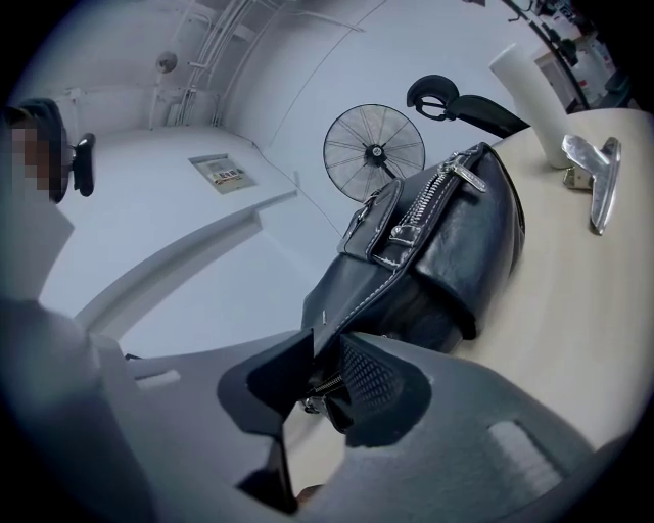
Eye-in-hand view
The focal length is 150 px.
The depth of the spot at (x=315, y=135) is 129 cm.
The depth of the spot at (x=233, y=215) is 96 cm.
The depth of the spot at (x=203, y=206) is 82 cm.
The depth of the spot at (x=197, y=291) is 69 cm.
